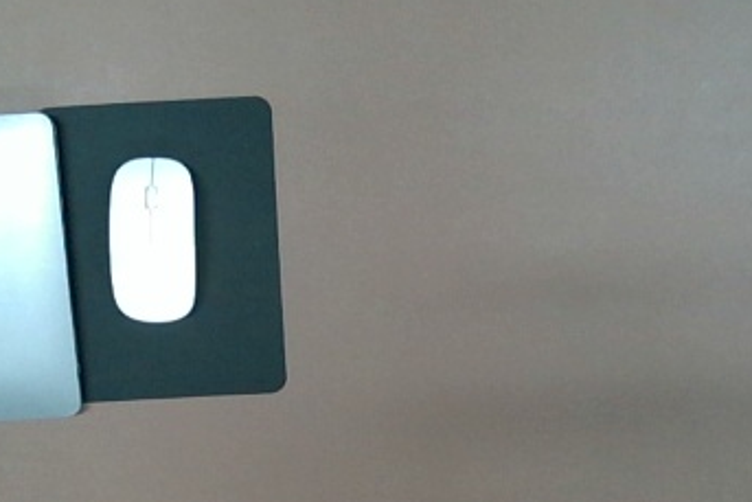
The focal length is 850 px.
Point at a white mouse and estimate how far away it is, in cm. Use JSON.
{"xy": [152, 191], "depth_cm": 57.8}
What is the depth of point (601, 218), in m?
0.600
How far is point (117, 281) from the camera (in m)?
0.589
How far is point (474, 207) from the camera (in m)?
0.597
